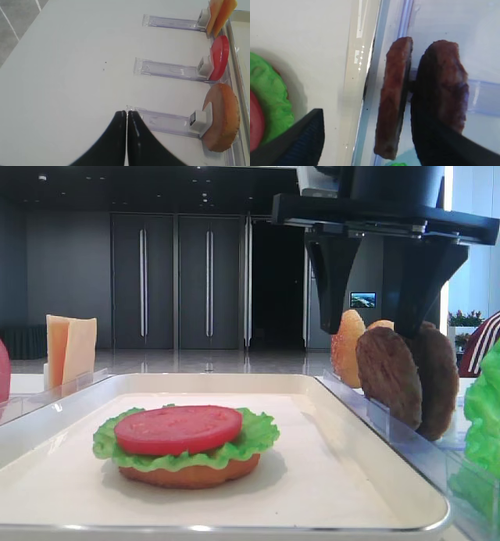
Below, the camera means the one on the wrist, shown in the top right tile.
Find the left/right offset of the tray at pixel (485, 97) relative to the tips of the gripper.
That's 12 centimeters right.

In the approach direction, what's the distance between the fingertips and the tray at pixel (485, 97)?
Roughly 8 centimeters.

